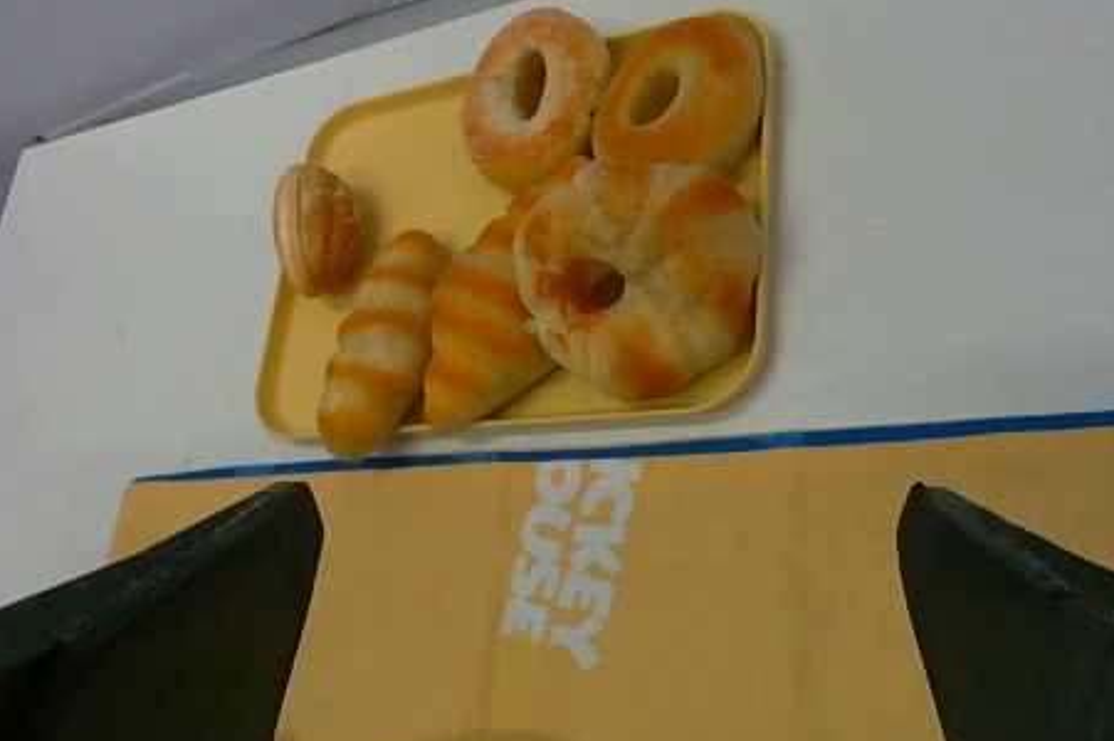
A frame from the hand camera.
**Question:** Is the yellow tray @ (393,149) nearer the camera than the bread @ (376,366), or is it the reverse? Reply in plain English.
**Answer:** Between the yellow tray @ (393,149) and the bread @ (376,366), the one more in the foreground is the bread.

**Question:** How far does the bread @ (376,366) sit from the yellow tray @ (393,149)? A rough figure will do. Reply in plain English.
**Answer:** Measured point to point, the yellow tray @ (393,149) and the bread @ (376,366) are 17 cm apart.

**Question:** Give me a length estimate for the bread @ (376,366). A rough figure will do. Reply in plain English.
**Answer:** Lengthwise, the bread @ (376,366) comes in at around 13 cm.

